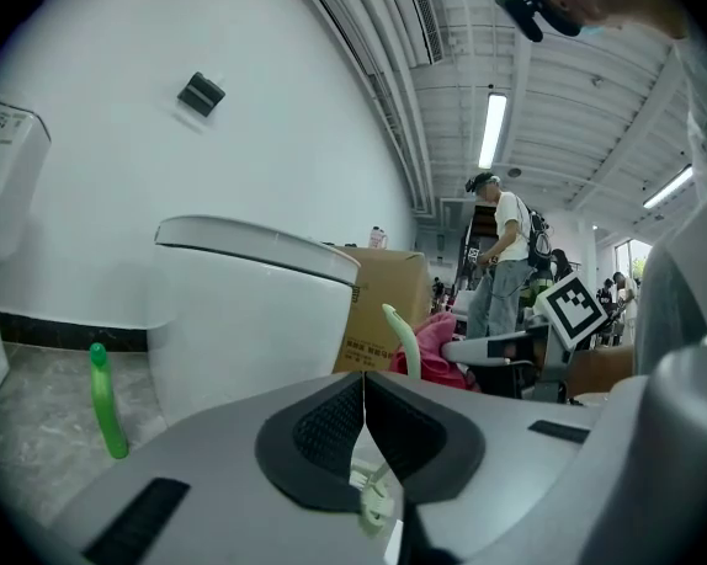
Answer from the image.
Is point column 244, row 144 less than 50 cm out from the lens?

no

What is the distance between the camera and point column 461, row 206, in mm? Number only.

3053

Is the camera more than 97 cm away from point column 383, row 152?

yes

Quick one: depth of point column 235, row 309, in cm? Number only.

19

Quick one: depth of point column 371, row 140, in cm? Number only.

165

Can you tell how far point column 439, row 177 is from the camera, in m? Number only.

2.77

